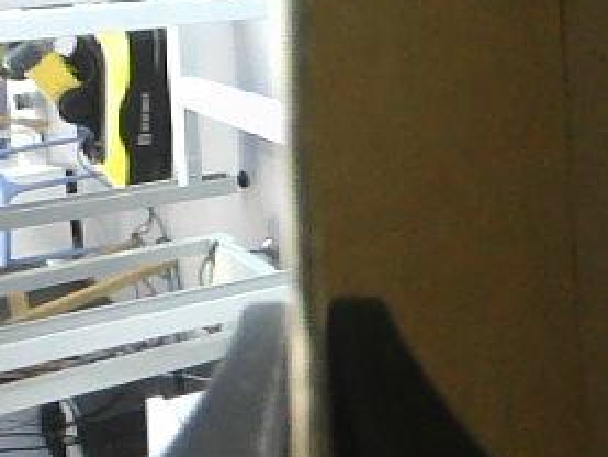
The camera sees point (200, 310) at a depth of 229.8 cm.
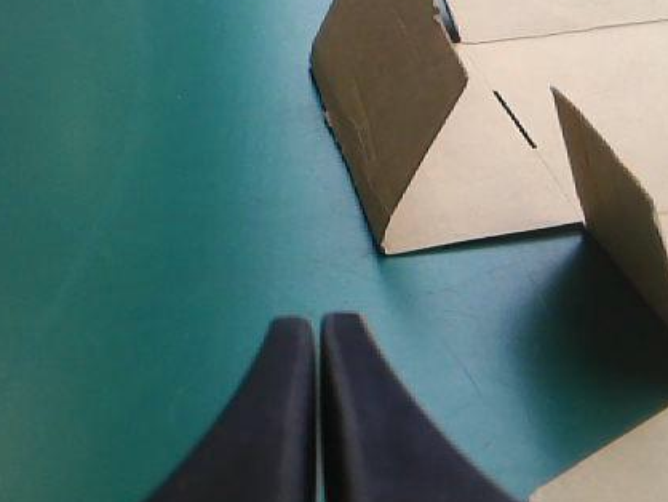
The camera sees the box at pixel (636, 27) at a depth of 53.6 cm.
